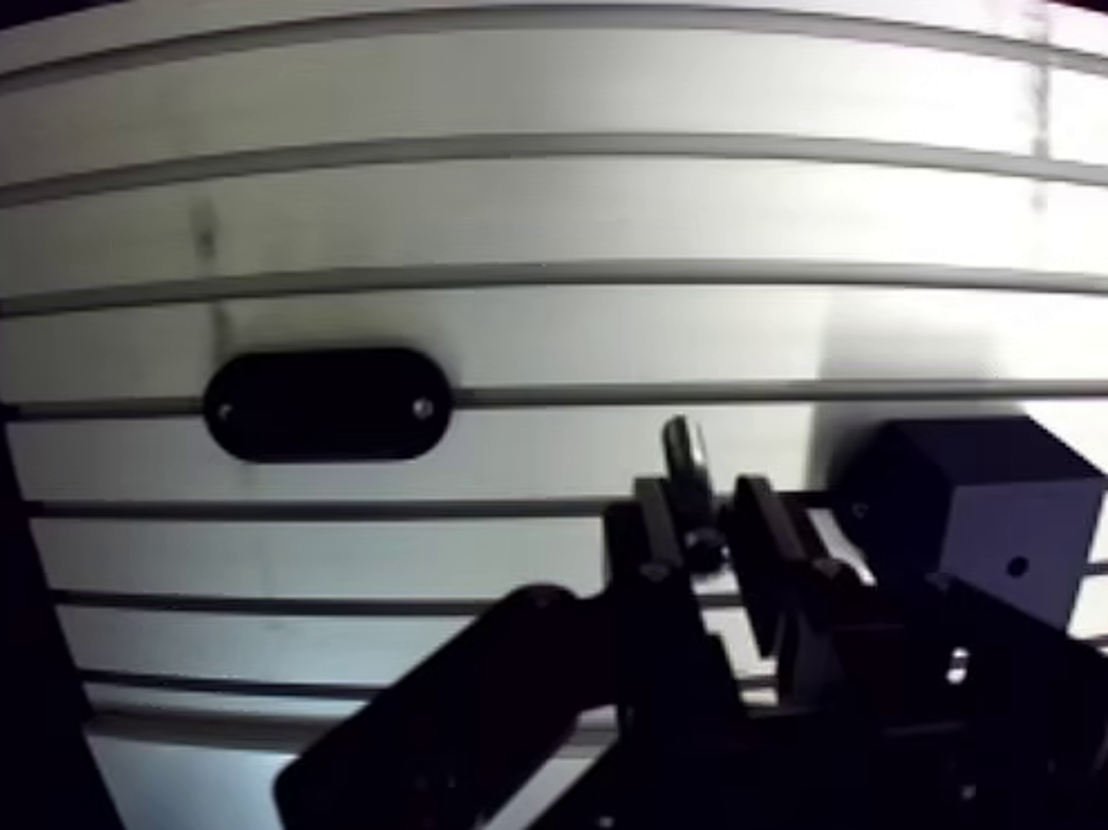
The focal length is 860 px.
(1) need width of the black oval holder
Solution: Approx. 4.6 centimetres.
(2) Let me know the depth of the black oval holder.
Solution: Approx. 32.9 centimetres.
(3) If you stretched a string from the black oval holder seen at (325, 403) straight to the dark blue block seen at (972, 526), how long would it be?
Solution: Approx. 25.2 centimetres.
